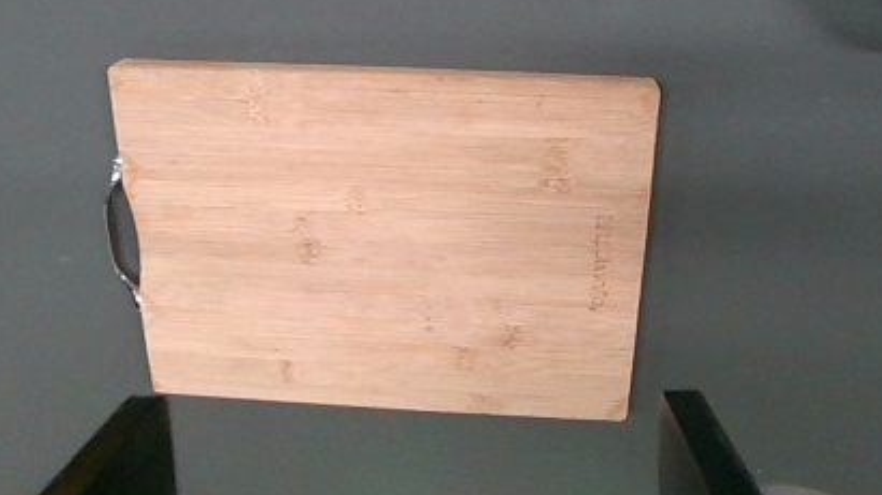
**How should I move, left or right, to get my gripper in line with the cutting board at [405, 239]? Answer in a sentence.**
Measured against the claw, the cutting board at [405, 239] lies left.

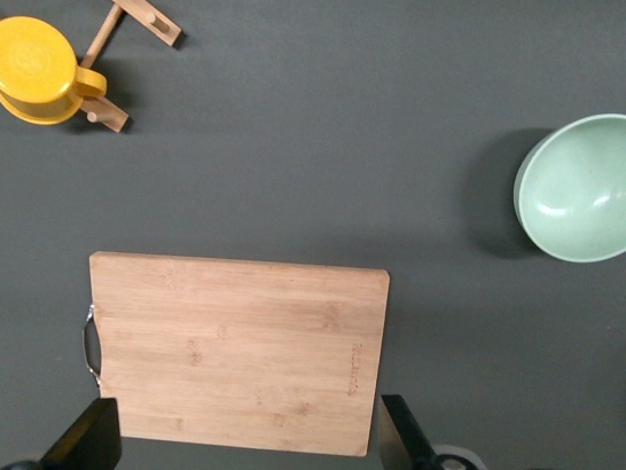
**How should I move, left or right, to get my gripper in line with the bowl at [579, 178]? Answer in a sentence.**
Measured against the claw, the bowl at [579, 178] lies right.

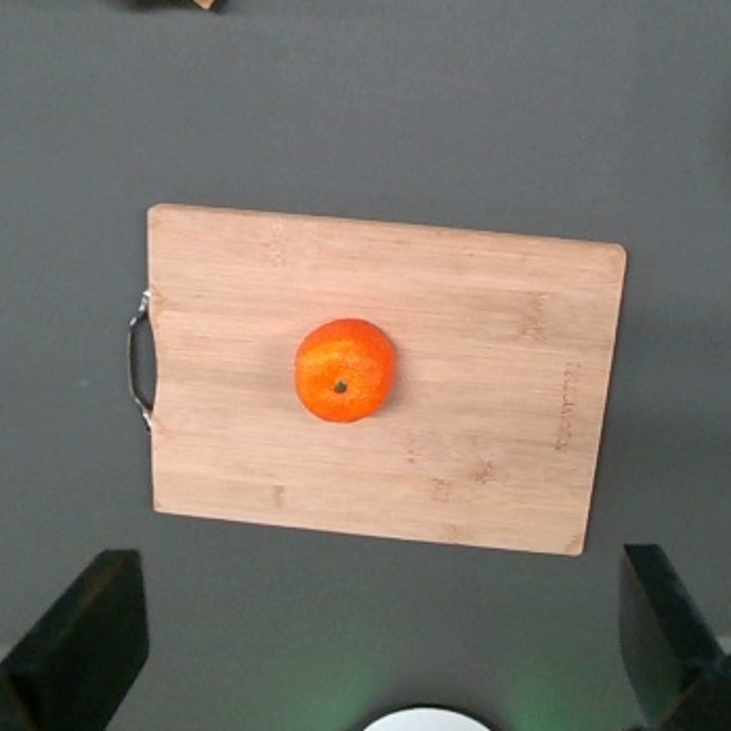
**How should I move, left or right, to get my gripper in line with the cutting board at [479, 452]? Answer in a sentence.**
Measured against the claw, the cutting board at [479, 452] lies right.

